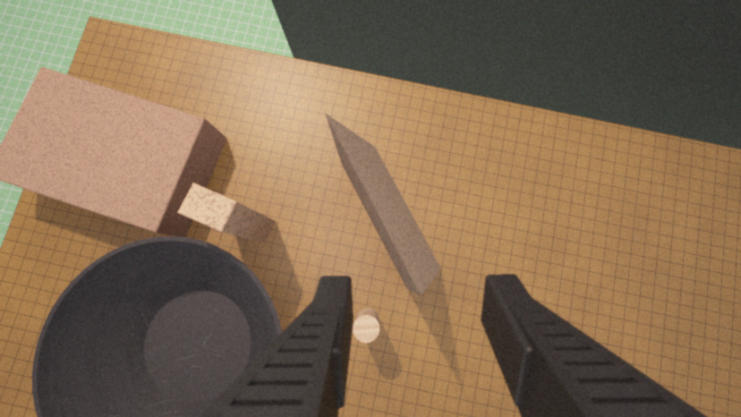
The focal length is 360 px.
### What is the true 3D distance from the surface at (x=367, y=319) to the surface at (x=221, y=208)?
Approximately 0.131 meters

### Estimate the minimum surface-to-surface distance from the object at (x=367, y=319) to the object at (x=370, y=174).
Approximately 0.034 meters

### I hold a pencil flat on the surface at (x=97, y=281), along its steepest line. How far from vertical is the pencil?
Approximately 30 degrees

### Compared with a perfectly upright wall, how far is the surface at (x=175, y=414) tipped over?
Approximately 41 degrees

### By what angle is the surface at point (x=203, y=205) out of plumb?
Approximately 90 degrees

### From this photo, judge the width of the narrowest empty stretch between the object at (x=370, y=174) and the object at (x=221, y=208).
Approximately 0.079 meters

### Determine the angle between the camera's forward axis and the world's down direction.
Approximately 10 degrees

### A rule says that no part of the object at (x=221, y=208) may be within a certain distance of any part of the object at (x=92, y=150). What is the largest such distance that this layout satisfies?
Approximately 0.038 meters

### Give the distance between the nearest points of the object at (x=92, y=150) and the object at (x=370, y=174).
Approximately 0.113 meters

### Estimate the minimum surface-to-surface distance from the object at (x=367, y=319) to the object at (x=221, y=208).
Approximately 0.107 meters

